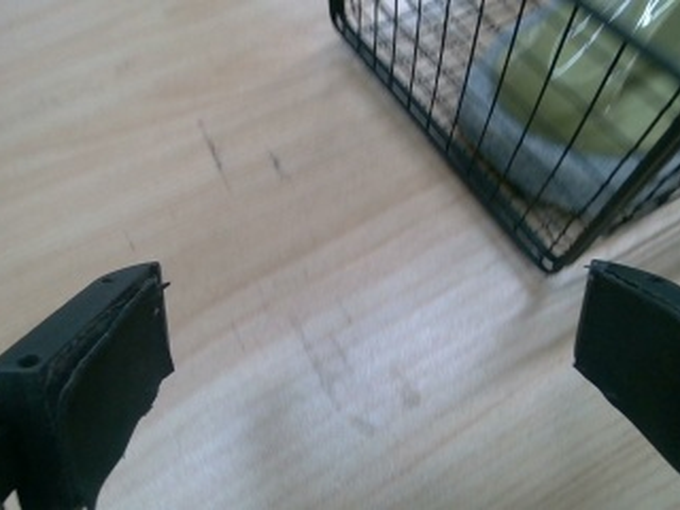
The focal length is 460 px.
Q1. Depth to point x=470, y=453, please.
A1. 5.3 inches

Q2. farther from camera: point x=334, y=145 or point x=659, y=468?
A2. point x=334, y=145

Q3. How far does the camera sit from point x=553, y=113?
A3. 5.7 inches

